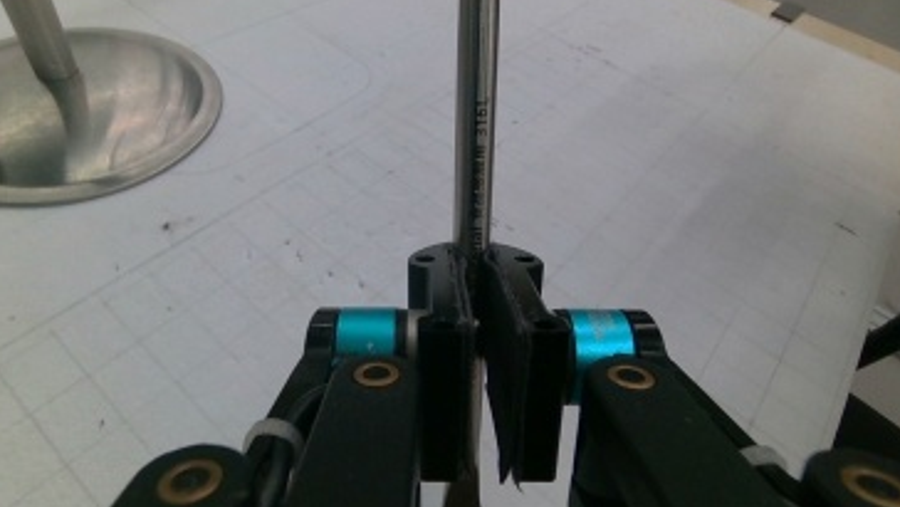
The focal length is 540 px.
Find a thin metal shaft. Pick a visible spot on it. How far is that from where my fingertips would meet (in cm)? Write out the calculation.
Where the fingertips would meet: pixel (463, 300), depth ≈ 11.4 cm
Thin metal shaft: pixel (45, 38), depth ≈ 24.6 cm
Ahead = object depth - fingertip depth = 24.6 - 11.4 = 13.2 cm
Right of the fingertips ≈ -18.2 cm
Down from the fingertips ≈ -11.2 cm
Distance = √(ahead² + right² + down²) = √(13.2² + (-18.2)² + (-11.2)²) = 25.1 cm
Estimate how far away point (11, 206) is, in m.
0.233
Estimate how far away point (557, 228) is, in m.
0.264
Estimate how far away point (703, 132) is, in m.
0.335
